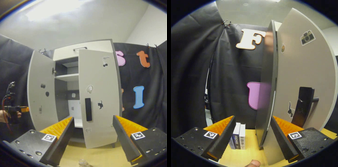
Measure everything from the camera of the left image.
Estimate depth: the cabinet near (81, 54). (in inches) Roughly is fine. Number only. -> 19
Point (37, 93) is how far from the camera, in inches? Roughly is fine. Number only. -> 17
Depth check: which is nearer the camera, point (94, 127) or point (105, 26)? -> point (94, 127)
